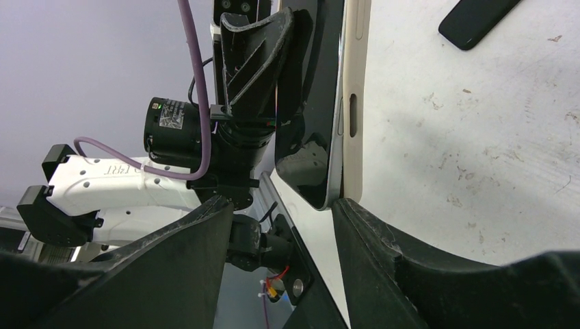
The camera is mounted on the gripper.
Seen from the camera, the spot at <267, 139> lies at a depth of 28.1 cm.
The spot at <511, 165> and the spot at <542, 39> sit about 14.1 cm from each other.
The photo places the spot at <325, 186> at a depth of 13.6 cm.
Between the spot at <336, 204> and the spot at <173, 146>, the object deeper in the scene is the spot at <173, 146>.
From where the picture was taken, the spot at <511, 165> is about 29.8 cm away.
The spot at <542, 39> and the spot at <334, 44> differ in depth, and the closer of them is the spot at <334, 44>.
